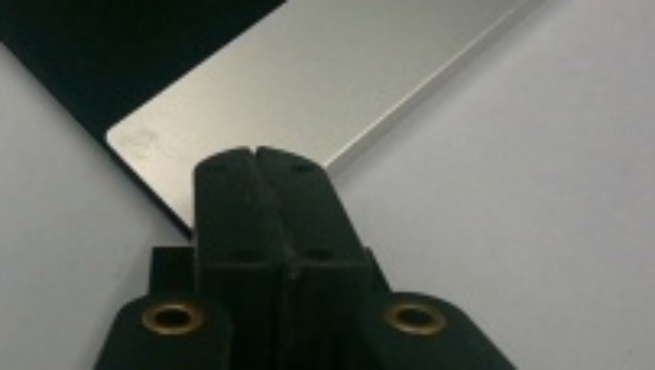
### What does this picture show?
A black gripper is in front of a flat object with a dark part and a silver part, on a pale grey surface.

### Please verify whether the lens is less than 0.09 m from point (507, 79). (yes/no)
no

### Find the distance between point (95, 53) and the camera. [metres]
0.118

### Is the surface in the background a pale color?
Yes, the background surface is a pale grey.

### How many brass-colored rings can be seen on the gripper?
There are two brass-colored rings on the gripper.

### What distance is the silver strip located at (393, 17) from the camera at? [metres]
0.140

